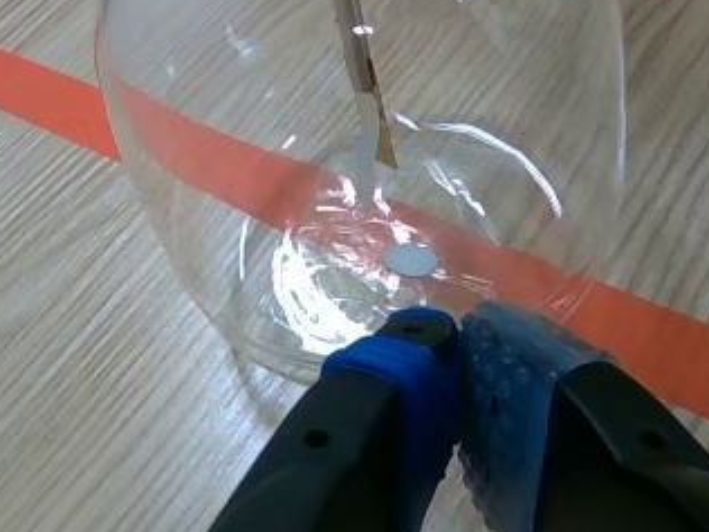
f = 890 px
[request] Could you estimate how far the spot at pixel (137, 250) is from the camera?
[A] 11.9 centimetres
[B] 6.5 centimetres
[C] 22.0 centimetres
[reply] C
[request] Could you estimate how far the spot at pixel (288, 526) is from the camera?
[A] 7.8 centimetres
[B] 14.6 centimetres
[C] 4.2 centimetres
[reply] A
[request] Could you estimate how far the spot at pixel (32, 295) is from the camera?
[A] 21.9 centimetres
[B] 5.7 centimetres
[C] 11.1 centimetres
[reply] A
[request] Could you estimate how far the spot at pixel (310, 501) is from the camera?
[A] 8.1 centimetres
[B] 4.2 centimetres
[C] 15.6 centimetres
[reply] A
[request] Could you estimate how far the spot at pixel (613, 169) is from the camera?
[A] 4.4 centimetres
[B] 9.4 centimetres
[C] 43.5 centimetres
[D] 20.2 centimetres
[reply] D
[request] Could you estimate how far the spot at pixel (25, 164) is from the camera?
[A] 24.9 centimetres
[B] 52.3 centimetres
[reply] A
